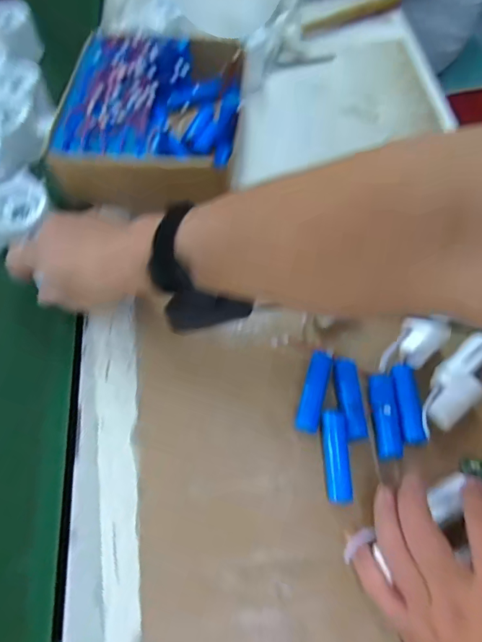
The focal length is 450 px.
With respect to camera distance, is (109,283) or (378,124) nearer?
(109,283)

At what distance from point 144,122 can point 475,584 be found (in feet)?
1.511

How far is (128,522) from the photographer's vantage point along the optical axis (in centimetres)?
34.7

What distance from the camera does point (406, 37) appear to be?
63.7 cm

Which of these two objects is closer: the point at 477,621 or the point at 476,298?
the point at 476,298

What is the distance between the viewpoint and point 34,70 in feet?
1.768

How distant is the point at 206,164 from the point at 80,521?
0.326m

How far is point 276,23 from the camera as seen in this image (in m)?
0.590

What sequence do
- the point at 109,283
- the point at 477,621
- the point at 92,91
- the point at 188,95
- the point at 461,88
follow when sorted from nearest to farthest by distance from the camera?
the point at 477,621 < the point at 109,283 < the point at 92,91 < the point at 188,95 < the point at 461,88

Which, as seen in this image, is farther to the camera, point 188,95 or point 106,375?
point 188,95

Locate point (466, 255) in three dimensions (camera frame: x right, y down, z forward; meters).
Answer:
(0.109, -0.032, 0.215)

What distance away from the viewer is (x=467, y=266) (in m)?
0.215

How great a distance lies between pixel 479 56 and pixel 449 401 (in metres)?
0.946

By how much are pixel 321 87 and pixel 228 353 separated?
38.9cm

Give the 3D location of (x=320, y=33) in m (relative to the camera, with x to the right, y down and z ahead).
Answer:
(0.115, -0.414, 0.642)

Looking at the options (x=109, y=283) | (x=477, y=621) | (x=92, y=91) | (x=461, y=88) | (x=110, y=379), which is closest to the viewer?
(x=477, y=621)

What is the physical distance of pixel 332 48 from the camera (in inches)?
24.02

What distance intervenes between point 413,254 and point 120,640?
1.041 feet

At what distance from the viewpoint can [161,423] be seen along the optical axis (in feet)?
1.291

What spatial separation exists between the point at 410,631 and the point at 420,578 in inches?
1.34

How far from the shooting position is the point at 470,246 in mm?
213

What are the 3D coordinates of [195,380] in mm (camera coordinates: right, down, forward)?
(-43, 57, 425)

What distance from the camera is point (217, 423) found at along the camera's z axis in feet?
1.330
